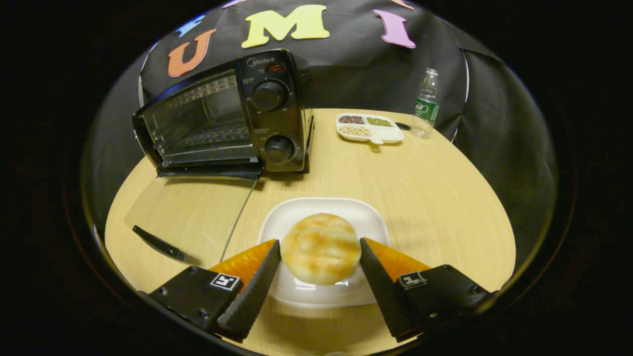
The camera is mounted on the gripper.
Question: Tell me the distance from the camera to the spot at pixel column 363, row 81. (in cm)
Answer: 49.8 centimeters

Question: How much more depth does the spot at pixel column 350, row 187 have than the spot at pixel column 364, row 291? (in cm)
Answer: 11.7 centimeters

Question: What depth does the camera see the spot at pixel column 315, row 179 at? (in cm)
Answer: 24.6 centimeters

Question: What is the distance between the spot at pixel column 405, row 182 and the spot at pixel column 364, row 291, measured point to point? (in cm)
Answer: 19.2 centimeters

